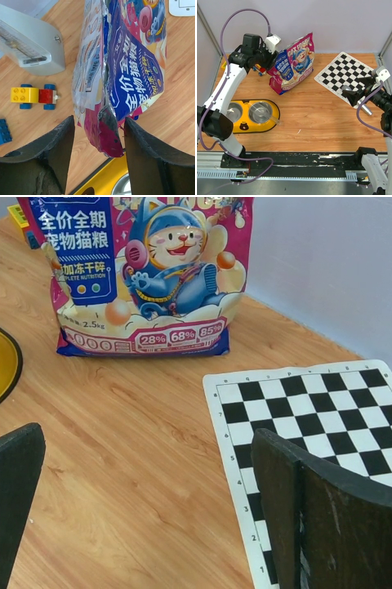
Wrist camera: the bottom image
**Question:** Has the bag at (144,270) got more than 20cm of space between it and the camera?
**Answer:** yes

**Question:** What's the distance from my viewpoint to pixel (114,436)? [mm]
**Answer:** The depth is 513mm.

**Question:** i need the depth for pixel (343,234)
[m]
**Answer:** That's 0.571m.

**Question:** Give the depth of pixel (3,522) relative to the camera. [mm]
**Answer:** About 106mm.

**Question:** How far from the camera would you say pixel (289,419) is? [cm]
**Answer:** It's 56.8cm away.

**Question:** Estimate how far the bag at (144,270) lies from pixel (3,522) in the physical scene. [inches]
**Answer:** Approximately 16.3in.

